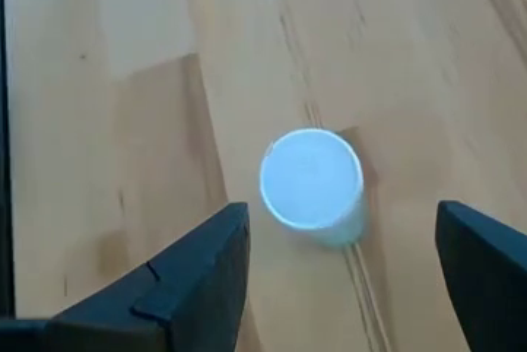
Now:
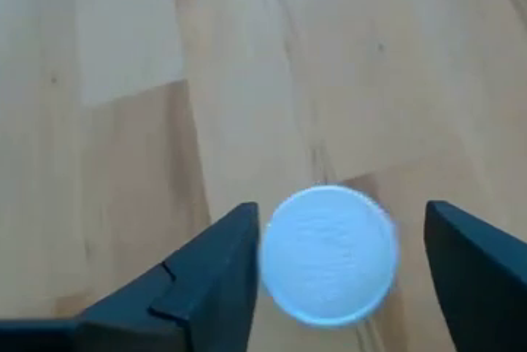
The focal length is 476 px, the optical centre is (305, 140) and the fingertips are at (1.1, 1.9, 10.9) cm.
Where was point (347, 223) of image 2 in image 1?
[328, 159]
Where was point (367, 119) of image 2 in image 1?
[351, 80]
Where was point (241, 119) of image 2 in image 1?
[245, 85]
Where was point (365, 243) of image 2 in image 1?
[341, 175]
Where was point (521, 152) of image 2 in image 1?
[481, 104]
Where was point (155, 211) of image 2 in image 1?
[175, 167]
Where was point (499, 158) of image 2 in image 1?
[463, 111]
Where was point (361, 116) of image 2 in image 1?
[346, 78]
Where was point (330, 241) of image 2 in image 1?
[315, 173]
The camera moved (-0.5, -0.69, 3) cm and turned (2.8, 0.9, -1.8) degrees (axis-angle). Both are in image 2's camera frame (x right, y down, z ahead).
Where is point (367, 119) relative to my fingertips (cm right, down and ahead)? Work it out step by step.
Match in image 1: (351, 80)
Lens distortion: small
Corrected for the turn = (351, 80) rotated by (-2.8, -0.9, 1.8) degrees = (345, 105)
Shift in x = 345 - 367 = -22 px
Pixels from centre = 345 - 305 = 40 px
Depth = (focal length * move right - pixels from centre * move ahead) / shift = (476 * (-0.5) - 40 * 3) / (-22) = (-238 - 120) / (-22) = -358 / (-22) = 16.3 cm
Right of the camera = (x - centre x) * depth / focal length = (367 - 305) * 16.3 / 476 = 2.1 cm
Down from the camera = (y - centre y) * depth / focal length = (119 - 140) * 16.3 / 476 = -0.7 cm
From the fingertips = (right, down, depth) - fingertips = (2.1, -0.7, 16.3) - (1.1, 1.9, 10.9) = (1.0, -2.6, 5.4) cm
Between the fingers? no
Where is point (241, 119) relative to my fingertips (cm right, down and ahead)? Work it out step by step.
Match in image 1: (245, 85)
Lens distortion: small, but the parallax is too slight for a reliable depth
Estimated depth: about 17.4 cm
Right of the camera = (x - centre x) * depth / focal length = (241 - 305) * 17.4 / 476 = -2.3 cm
Down from the camera = (y - centre y) * depth / focal length = (119 - 140) * 17.4 / 476 = -0.8 cm
From the fingertips = (right, down, depth) - fingertips = (-2.3, -0.8, 17.4) - (1.1, 1.9, 10.9) = (-3.4, -2.7, 6.5) cm
Between the fingers? no
